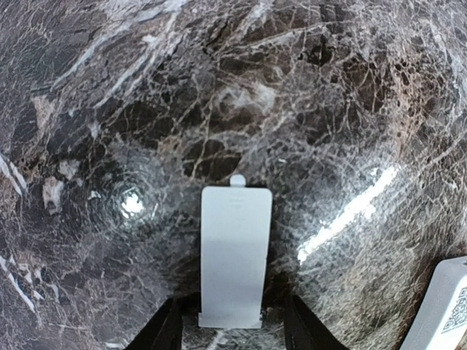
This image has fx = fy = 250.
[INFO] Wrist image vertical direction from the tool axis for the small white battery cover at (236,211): Up.
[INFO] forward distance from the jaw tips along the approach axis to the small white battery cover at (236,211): 12 millimeters.
